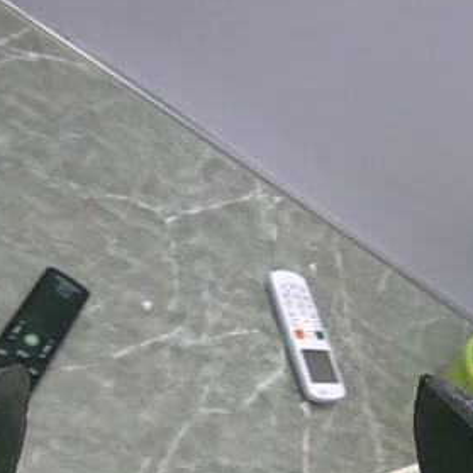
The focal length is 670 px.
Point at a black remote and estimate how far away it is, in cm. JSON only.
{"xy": [29, 343], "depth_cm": 46.3}
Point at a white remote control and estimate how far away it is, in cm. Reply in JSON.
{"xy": [311, 355], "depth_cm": 63.6}
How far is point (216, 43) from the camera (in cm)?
71.8
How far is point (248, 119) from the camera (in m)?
0.780
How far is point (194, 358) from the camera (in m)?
0.571
